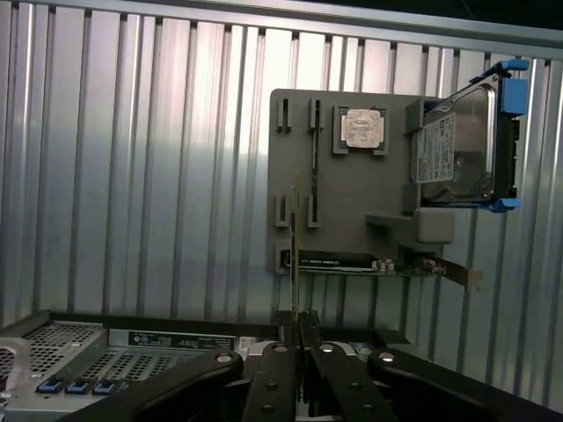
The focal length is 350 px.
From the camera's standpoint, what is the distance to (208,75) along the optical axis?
15.90 inches

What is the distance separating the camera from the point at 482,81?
0.285 m

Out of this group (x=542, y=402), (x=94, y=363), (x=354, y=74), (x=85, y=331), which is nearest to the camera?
(x=94, y=363)

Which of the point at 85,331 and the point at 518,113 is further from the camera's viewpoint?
the point at 85,331

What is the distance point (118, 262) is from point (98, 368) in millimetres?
116

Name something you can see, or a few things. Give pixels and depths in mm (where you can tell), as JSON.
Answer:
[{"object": "tray", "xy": [300, 158], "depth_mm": 403}, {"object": "ram", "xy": [292, 229]}]

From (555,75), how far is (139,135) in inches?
20.52

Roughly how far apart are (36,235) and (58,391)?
20.8cm

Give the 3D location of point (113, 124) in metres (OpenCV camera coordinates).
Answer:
(-0.193, -0.105, 0.398)

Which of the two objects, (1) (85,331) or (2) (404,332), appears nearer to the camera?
(1) (85,331)

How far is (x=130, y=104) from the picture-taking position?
1.308ft

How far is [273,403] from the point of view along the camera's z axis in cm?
7.6

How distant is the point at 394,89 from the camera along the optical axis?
0.416 m

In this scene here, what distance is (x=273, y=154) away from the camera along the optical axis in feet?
1.316

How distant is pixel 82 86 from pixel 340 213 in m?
0.333

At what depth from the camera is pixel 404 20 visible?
0.415 m

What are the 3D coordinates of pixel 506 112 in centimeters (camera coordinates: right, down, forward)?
(17.3, -7.9, 26.2)

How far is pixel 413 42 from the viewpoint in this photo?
418 millimetres
